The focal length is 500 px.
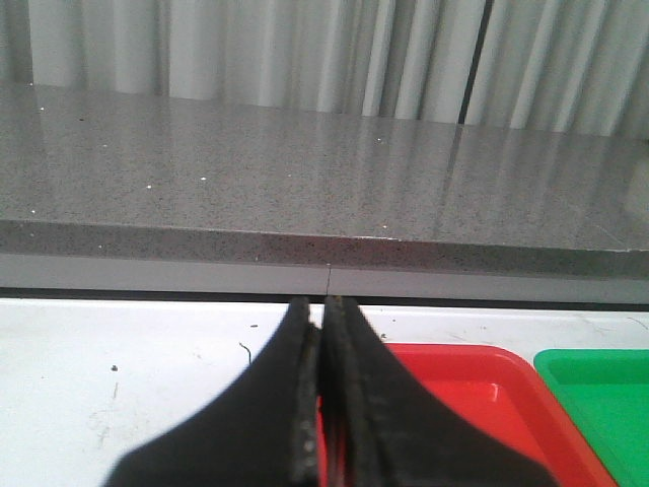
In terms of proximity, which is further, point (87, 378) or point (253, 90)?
point (253, 90)

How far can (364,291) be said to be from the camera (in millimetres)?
619

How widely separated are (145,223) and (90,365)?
6.07 inches

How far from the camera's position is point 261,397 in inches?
2.99

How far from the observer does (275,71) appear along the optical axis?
1065 mm

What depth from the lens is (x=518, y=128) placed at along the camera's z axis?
118.7 centimetres

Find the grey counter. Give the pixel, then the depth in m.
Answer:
(304, 172), 0.752 m

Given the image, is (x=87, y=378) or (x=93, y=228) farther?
(x=93, y=228)

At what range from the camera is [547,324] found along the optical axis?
626 millimetres

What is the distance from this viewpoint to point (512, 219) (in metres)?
0.678

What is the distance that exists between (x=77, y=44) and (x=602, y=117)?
1190mm

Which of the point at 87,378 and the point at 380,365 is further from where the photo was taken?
the point at 87,378

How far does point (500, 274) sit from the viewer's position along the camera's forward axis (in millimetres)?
622

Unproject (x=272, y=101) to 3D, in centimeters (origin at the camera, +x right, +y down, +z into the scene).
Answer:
(-11.7, -26.2, 109.4)

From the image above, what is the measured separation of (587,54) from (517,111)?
0.183 meters

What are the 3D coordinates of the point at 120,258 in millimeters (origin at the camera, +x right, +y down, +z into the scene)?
(-230, 42, 559)

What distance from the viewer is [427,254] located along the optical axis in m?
0.595

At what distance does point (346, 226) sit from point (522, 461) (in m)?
0.540
